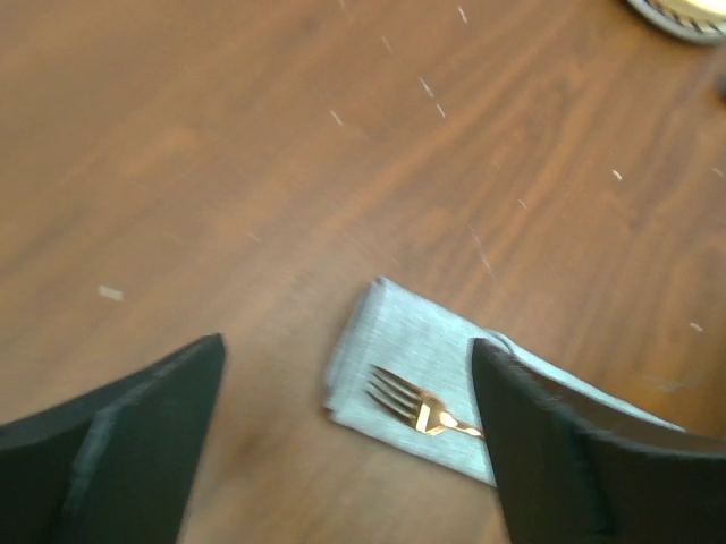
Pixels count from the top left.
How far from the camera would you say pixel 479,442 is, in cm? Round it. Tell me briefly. From where the picture was taken, pixel 479,442 is about 27 cm away.
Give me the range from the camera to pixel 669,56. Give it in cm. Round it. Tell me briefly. Pixel 669,56 appears at a camera distance of 44 cm.
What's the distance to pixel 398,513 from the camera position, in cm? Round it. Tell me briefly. From where the picture was taken, pixel 398,513 is about 26 cm away.
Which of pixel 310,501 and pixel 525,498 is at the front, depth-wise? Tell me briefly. In the comparison between pixel 310,501 and pixel 525,498, the closer to the camera is pixel 525,498.
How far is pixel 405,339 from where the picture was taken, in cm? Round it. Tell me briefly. From where the picture was taken, pixel 405,339 is about 26 cm away.
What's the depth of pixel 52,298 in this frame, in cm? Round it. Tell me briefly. Pixel 52,298 sits 24 cm from the camera.
